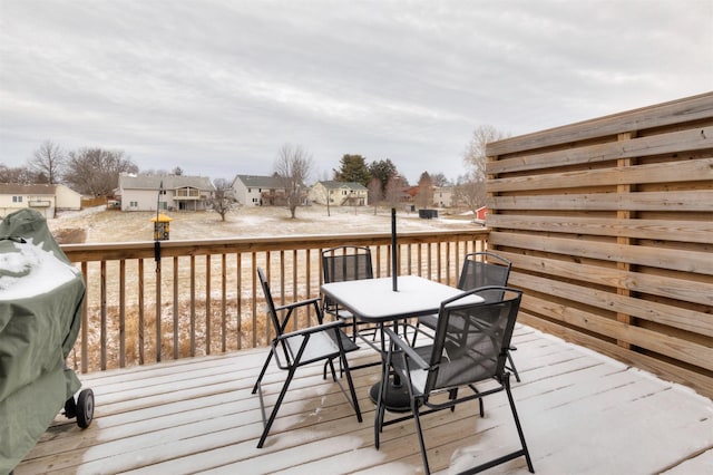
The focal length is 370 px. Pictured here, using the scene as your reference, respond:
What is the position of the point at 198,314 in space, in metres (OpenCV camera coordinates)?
(-3.08, 1.51, 7.17)

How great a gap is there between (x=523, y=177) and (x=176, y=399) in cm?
357

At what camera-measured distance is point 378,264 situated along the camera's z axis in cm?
359

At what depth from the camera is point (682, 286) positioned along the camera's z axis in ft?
8.13

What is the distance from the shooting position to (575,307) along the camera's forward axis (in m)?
3.29

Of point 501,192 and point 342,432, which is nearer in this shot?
point 342,432

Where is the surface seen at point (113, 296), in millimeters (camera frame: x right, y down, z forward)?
(-5229, 1256, 7891)

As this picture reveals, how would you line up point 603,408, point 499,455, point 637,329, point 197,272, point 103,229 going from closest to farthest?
point 499,455
point 603,408
point 637,329
point 103,229
point 197,272

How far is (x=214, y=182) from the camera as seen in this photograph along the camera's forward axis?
6.22m

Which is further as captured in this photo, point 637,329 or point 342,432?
point 637,329

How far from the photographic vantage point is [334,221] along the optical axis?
5.94 metres

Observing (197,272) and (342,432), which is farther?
(197,272)

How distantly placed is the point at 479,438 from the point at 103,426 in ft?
6.69

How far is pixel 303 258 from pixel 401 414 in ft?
23.1

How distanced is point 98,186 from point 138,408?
318 cm

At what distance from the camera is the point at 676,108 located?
8.11 feet

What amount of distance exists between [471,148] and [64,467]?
881cm

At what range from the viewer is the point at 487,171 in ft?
13.8

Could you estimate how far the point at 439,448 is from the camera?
183cm

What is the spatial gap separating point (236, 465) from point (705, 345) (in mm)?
2945

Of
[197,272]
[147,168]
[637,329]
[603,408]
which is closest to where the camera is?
[603,408]

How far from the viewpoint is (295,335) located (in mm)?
1822

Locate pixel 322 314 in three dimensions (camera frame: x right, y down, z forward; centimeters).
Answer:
(-25, 57, 270)
